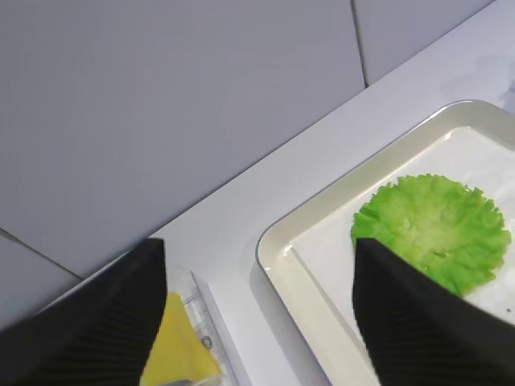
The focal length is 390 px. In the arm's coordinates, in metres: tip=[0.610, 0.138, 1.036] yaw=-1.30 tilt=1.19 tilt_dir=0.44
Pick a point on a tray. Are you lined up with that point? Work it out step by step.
Tray: pixel (463, 144)
Going straight down, the gripper lands: below the picture
Error right in the picture: about 0.120 m
Error up in the picture: about 0.207 m
Picture right, in the arm's axes = (cos(yaw), sin(yaw)) = (cos(-1.30), sin(-1.30)) = (0.267, -0.964)
Picture up, in the arm's axes = (-sin(yaw), cos(yaw)) = (0.964, 0.267)
Move = error right * picture right + error up * picture up = 0.120 * (0.267, -0.964) + 0.207 * (0.964, 0.267) = (0.232, -0.060) m
Goal = tip + move = (0.610, 0.138) + (0.232, -0.060) = (0.842, 0.078) m
Length of the move = sqrt(0.232^2 + (-0.060)^2) = 0.240 m
Lined up (within 0.02 m)? 0.240 >= 0.02, so no
